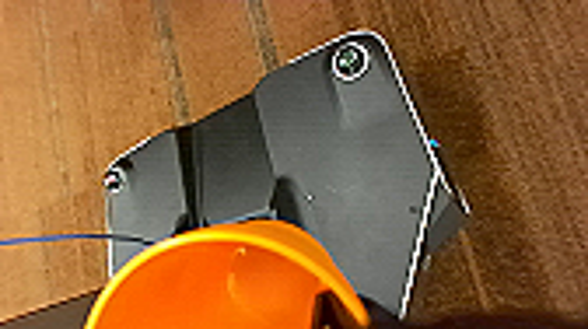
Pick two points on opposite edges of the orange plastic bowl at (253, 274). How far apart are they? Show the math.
Real size ≈ 8.9 cm
Endpoints: (117, 274), (341, 274)
Size in pixels = 341 − 117 = 224 px
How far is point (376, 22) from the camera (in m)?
0.727
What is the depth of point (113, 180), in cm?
65.6
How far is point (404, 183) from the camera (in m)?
0.432
